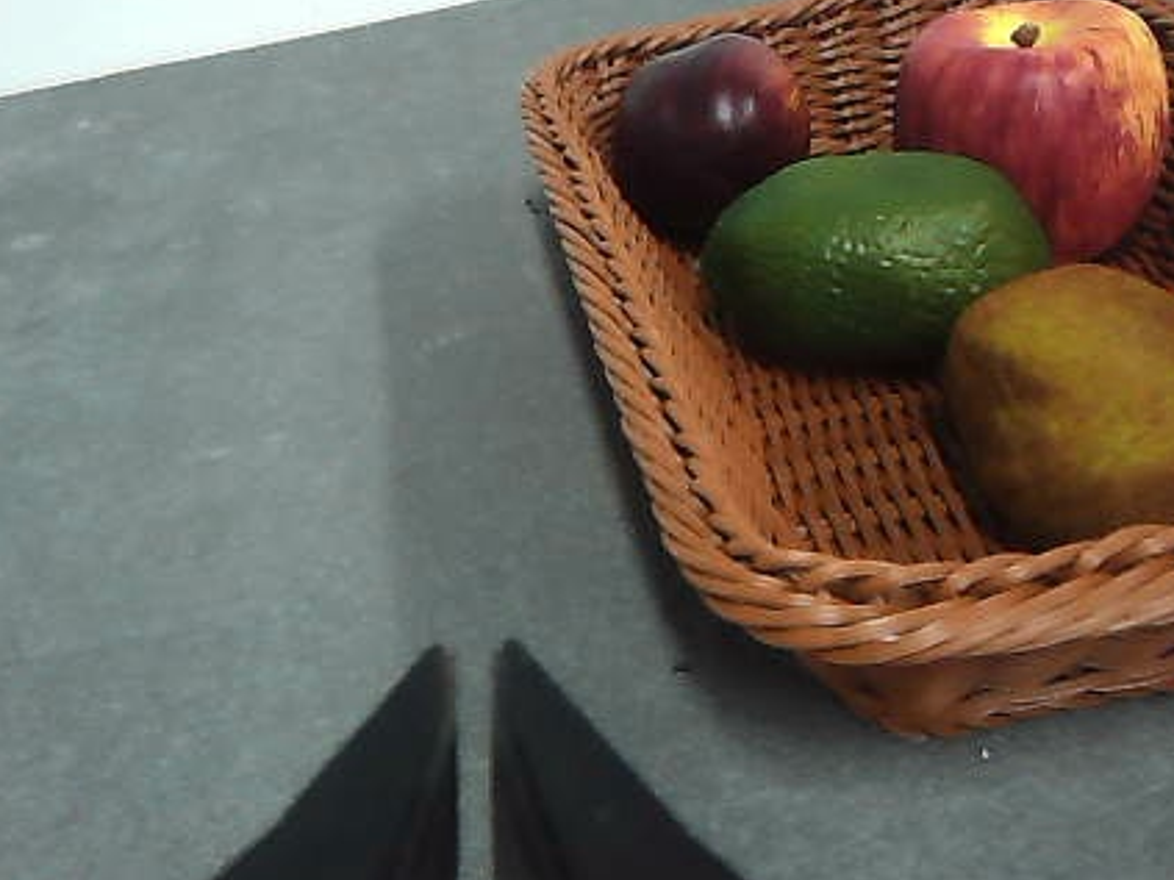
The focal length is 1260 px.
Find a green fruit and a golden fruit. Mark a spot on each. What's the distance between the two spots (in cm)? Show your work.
Green fruit: pixel (872, 254), depth ≈ 30.7 cm
Golden fruit: pixel (1108, 403), depth ≈ 24.6 cm
Gap across the image ≈ 4.4 cm
Depth gap = 30.7 - 24.6 = 6.1 cm
Distance = sqrt(gap across the image^2 + depth gap^2) = sqrt(4.4^2 + 6.1^2) = 7.5 cm
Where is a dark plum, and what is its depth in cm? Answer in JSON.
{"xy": [706, 129], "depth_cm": 37.9}
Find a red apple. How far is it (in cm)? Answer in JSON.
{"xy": [1039, 101], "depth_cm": 32.6}
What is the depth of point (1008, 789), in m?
0.24
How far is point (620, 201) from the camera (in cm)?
38.8
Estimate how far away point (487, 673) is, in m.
0.28
